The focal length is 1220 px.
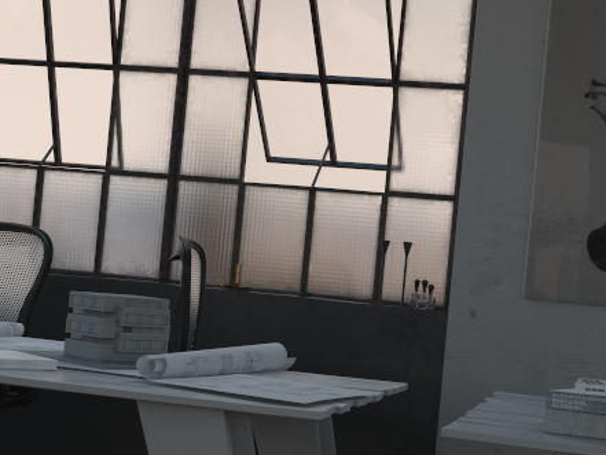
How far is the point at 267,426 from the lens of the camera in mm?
3444

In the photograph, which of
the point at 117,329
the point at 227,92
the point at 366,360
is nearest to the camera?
the point at 117,329

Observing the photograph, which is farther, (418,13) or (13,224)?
(418,13)

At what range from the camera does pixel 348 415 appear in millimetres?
4794

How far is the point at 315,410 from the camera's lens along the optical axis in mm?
2592

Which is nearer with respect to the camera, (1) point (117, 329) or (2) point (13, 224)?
(1) point (117, 329)

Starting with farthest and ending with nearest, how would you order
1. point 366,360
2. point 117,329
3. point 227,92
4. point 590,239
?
point 227,92, point 366,360, point 590,239, point 117,329

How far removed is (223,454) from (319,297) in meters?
2.33

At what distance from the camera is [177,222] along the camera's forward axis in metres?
5.20

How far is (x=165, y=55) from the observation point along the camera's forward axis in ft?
17.3

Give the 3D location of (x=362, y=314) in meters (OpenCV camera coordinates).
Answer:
(0.23, 0.34, 4.80)

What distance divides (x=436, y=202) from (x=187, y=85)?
1180 mm

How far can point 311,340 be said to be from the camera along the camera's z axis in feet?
15.9

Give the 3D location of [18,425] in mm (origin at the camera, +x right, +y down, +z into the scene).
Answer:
(-1192, 833, 5146)

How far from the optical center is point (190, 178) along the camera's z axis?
204 inches

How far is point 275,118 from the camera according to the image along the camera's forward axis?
5275 mm

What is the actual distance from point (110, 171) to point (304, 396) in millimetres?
2690

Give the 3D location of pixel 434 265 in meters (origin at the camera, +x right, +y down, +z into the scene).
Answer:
(0.53, 0.16, 4.90)

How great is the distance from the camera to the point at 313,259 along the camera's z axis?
503 centimetres

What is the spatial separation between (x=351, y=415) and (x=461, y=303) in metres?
0.66

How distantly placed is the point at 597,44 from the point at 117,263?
219 cm

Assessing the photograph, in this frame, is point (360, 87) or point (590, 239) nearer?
point (590, 239)

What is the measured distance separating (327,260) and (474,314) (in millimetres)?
754
